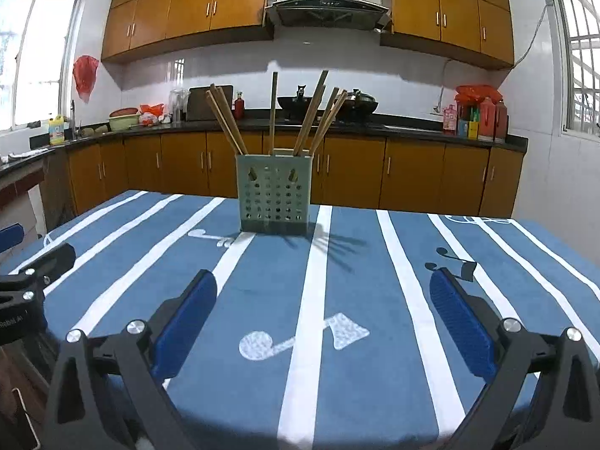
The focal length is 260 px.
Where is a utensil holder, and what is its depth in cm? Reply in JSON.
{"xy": [274, 185], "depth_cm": 43.6}
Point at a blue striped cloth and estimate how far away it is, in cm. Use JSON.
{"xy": [324, 345], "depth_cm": 23.3}
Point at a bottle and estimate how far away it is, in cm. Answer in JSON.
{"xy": [239, 105], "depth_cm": 193.6}
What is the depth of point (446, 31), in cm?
147.3
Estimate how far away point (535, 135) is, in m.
1.411
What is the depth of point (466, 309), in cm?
7.8
